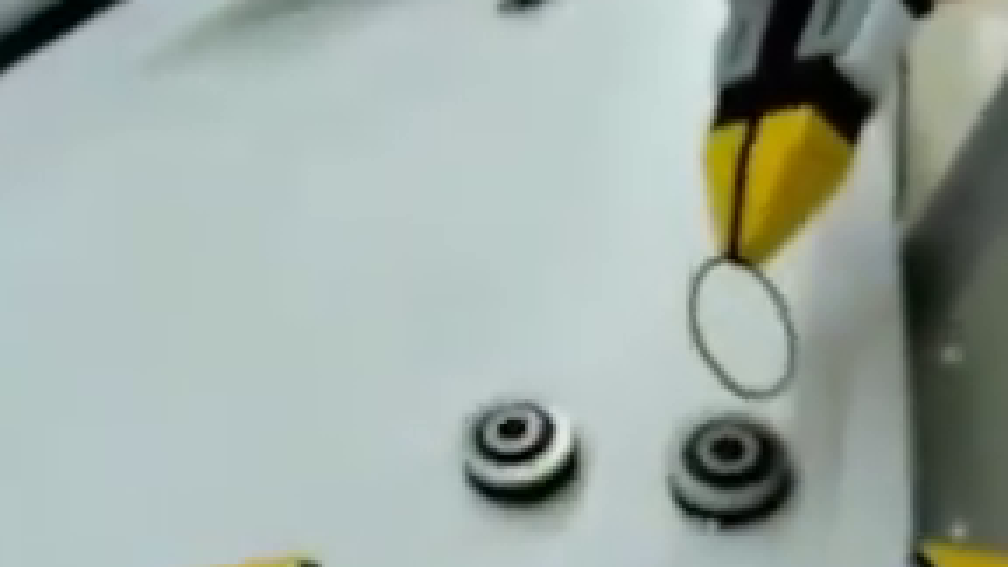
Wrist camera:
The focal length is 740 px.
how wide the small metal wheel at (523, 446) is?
Best guess: 4.1 centimetres.
